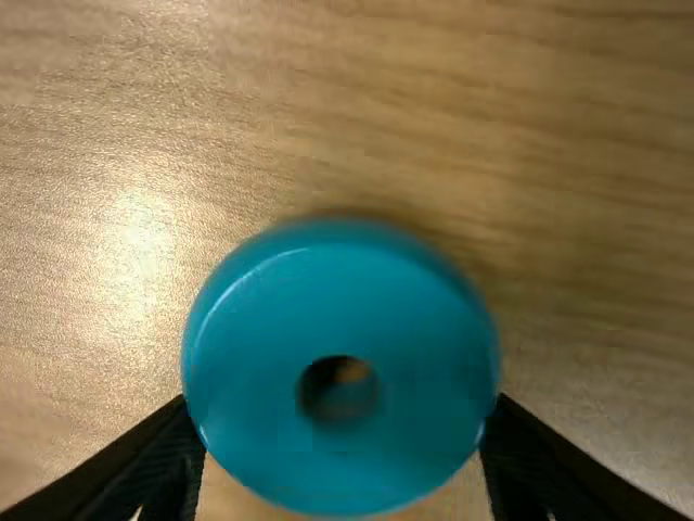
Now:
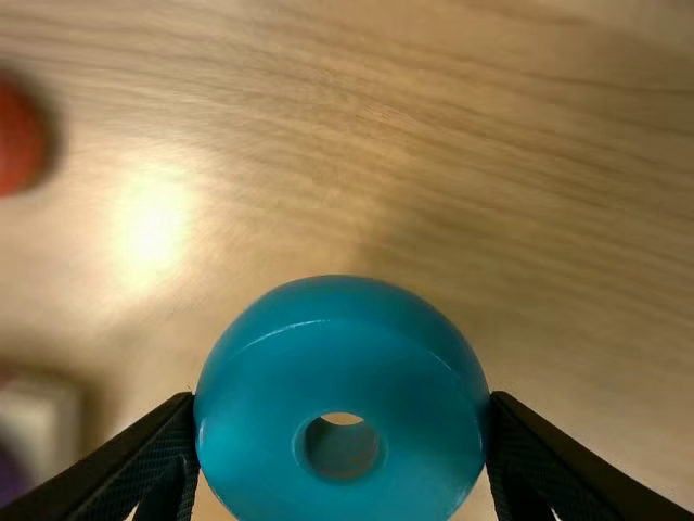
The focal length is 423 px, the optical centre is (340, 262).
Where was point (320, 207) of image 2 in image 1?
hidden
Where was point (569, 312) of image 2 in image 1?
[646, 379]
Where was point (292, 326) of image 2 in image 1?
moved
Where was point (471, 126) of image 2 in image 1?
[470, 104]
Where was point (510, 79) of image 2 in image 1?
[528, 21]
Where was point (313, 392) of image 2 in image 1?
moved
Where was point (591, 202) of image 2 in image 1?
[672, 209]
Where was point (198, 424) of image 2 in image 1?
on the gripper
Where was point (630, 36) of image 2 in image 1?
out of view
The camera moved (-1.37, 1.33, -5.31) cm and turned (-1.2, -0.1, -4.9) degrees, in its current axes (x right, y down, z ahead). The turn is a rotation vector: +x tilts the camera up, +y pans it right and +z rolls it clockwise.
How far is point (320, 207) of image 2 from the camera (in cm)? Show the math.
In image 1: hidden, so can't triangulate
Estimated depth ≈ 14.4 cm
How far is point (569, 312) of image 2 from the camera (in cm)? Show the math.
In image 1: (646, 379)
Lens distortion: small
Without the rotation = (646, 379) rotated by (1.2, 0.1, 4.9) degrees = (635, 395)
Disparity in y = 395 − 312 = 83 px
Pixels from centre = 395 − 262 = 133 px
Depth = (focal length × move down − pixels from centre × move ahead) / disparity = (423 × 1.33 − 133 × (-5.31)) / 83 = (562.59 − (-706.23)) / 83 = 1268.82 / 83 = 15.3 cm
